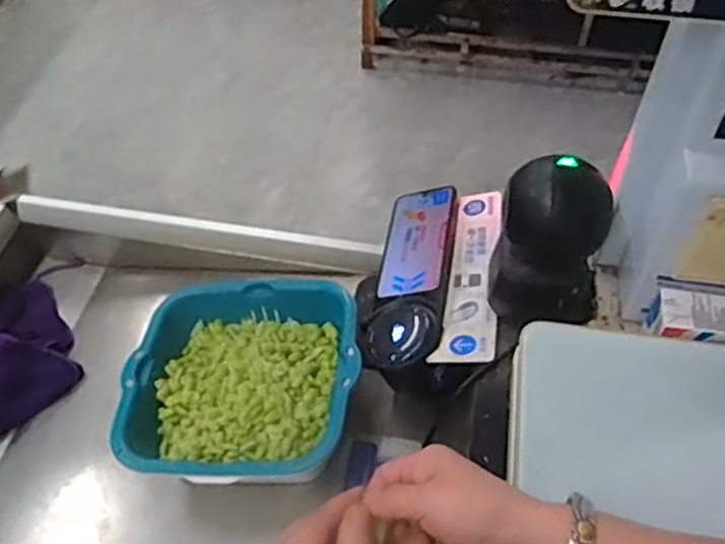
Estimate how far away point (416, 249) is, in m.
0.784
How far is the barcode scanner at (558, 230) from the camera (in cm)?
64.4
